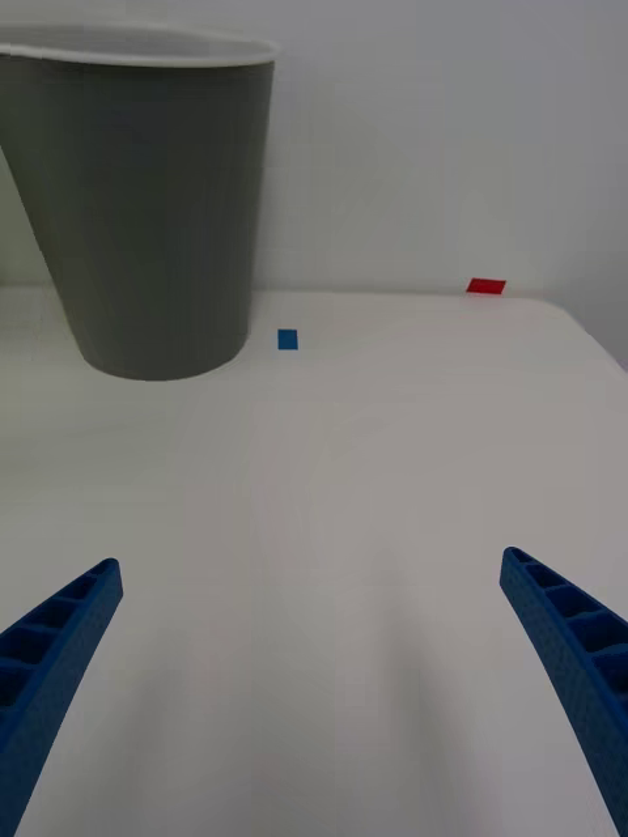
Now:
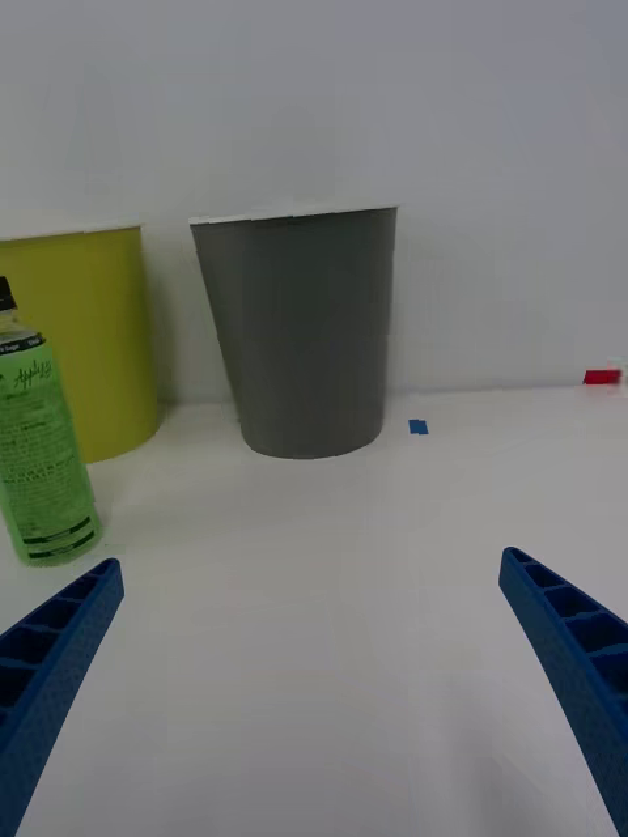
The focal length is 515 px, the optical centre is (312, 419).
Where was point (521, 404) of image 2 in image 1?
[402, 315]
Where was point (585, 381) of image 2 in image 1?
[470, 289]
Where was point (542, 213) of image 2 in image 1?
[457, 86]
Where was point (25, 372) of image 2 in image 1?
out of view
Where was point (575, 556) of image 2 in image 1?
[432, 524]
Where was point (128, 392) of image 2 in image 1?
out of view
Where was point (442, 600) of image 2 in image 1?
[292, 586]
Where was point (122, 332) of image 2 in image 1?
out of view
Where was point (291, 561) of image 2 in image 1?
[124, 532]
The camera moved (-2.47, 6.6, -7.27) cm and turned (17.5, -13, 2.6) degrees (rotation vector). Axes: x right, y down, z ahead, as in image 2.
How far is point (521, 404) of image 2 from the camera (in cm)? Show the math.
Match in image 1: (402, 315)
Lens distortion: small
With the camera's turn undone = (402, 315) rotated by (-17.5, 13, -2.6) degrees = (526, 466)
Shift in y = 466 − 404 = 62 px
Pixels from centre = 466 − 419 = 47 px
Depth = (focal length × move down − pixels from centre × move ahead) / shift = (515 × 6.6 − 47 × (-7.27)) / 62 = (3399 − (-341.69)) / 62 = 3740.69 / 62 = 60.3 cm
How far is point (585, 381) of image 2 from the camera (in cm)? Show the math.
Match in image 1: (470, 289)
Lens distortion: small
With the camera's turn undone = (470, 289) rotated by (-17.5, 13, -2.6) degrees = (600, 435)
Shift in y = 435 − 381 = 54 px
Pixels from centre = 435 − 419 = 16 px
Depth = (focal length × move down − pixels from centre × move ahead) / shift = (515 × 6.6 − 16 × (-7.27)) / 54 = (3399 − (-116.32)) / 54 = 3515.32 / 54 = 65.1 cm
